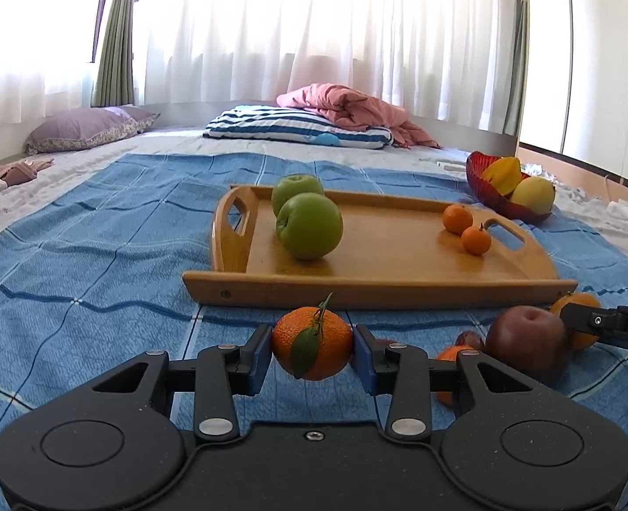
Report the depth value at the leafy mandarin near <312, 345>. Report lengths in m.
About 0.125 m

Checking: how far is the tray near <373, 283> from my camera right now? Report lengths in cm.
About 23.6 cm

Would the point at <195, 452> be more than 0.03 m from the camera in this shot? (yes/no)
Yes

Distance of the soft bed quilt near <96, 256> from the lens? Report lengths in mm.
About 270 mm

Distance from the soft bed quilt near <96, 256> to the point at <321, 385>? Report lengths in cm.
About 24.8 cm

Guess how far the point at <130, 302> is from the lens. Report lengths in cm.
About 21.2 cm

